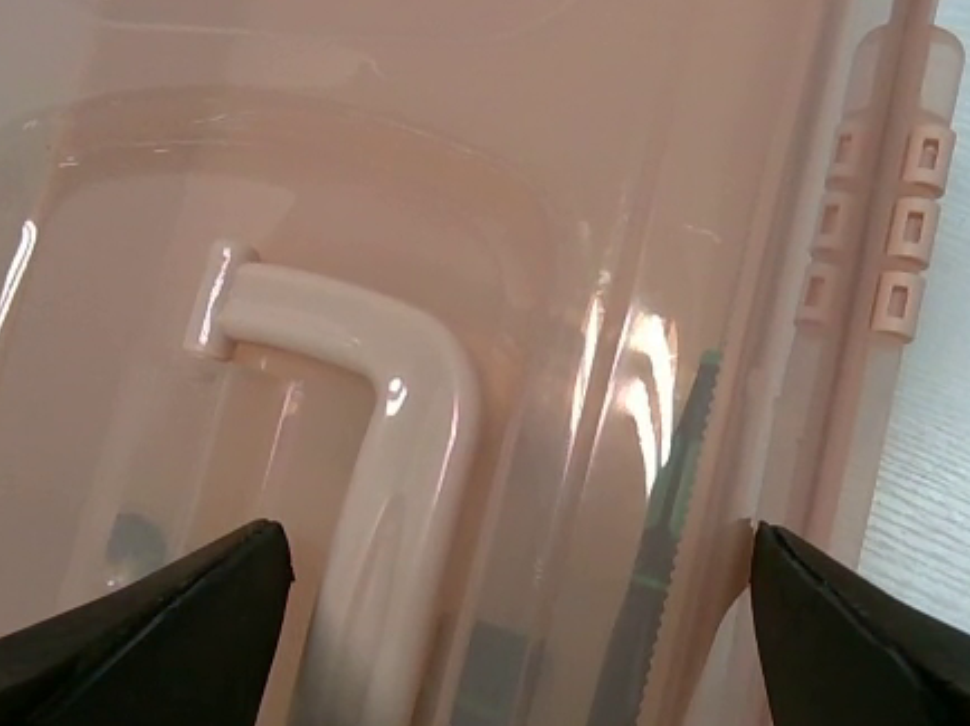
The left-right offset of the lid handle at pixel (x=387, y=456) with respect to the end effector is 0.02 m left.
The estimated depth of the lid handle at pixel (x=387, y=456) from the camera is 0.14 m.
